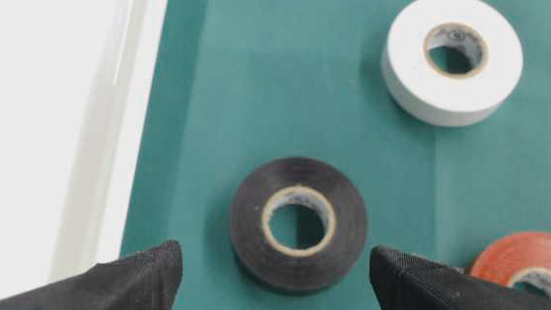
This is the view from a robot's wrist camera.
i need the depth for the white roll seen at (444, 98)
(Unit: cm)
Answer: Somewhere near 34 centimeters.
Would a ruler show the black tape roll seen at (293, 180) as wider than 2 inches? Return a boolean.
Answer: True
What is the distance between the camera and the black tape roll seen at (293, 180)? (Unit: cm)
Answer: It's about 32 centimeters away.
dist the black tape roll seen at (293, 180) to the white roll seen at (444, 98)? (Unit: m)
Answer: Looks like 0.10 meters.
